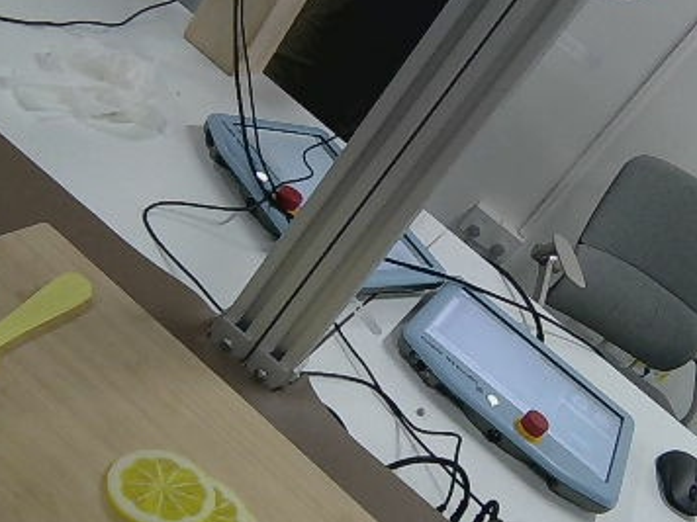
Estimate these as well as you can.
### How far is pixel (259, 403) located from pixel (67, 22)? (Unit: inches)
27.8 inches

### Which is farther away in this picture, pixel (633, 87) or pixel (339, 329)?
pixel (633, 87)

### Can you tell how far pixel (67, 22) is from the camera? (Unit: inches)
44.8 inches

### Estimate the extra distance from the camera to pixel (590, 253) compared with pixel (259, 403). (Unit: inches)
55.9 inches

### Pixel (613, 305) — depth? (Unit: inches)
78.9 inches

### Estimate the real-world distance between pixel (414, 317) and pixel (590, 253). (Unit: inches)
44.5 inches

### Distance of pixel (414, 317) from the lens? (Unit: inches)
40.0 inches

